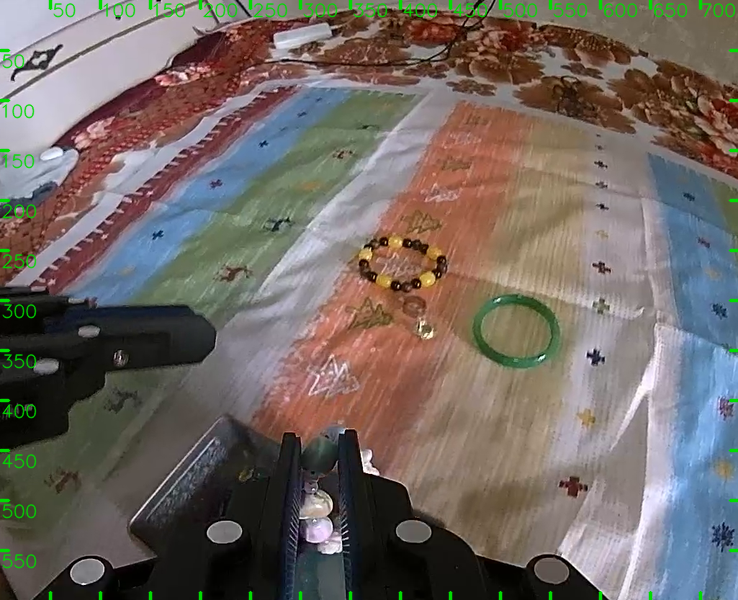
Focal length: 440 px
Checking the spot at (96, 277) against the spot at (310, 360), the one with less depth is the spot at (310, 360).
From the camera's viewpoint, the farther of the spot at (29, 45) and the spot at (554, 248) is the spot at (29, 45).
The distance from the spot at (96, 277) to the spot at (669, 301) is 60 centimeters.
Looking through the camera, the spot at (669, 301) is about 36 centimeters away.
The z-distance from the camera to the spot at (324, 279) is 40 centimeters.
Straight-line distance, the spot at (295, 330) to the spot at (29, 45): 96 centimeters.
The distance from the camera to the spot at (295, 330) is 36 centimeters.
